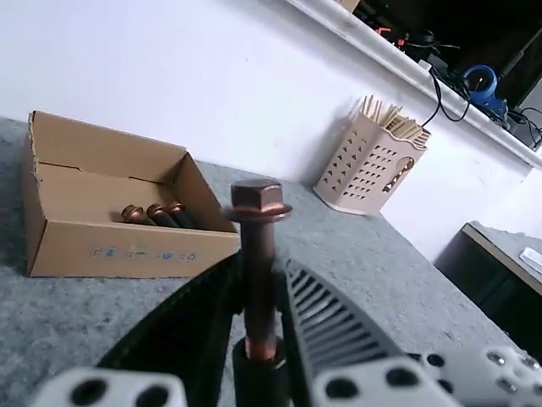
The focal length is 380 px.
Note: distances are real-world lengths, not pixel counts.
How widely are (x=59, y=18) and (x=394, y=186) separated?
0.592 m

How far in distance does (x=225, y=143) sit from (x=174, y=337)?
47.9cm

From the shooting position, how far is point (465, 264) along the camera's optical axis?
3.984 ft

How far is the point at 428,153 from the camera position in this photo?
0.830 meters

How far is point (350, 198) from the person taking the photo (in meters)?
0.678

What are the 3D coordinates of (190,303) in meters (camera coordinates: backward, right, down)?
(-0.106, -0.023, 0.028)

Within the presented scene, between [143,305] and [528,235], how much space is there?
1.640 meters

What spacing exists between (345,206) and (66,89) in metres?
0.466

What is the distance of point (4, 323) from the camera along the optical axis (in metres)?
0.219

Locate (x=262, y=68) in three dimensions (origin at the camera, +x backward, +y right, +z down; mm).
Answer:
(-515, -12, -181)

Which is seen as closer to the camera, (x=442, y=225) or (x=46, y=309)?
(x=46, y=309)

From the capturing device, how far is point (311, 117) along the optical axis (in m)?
0.613

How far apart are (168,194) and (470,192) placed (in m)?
0.893

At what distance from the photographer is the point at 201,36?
0.448 metres

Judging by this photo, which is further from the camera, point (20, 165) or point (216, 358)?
point (20, 165)

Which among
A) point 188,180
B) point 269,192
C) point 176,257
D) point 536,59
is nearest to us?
point 269,192

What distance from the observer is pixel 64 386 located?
7.2cm

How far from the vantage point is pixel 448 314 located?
54.0 centimetres

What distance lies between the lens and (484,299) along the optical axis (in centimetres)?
116.9

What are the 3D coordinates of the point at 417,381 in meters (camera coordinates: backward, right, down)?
(-0.076, 0.029, 0.035)

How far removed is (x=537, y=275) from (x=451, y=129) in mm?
555

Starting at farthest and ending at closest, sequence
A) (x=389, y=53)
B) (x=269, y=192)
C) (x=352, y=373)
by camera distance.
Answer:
1. (x=389, y=53)
2. (x=269, y=192)
3. (x=352, y=373)

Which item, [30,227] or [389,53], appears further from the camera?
[389,53]
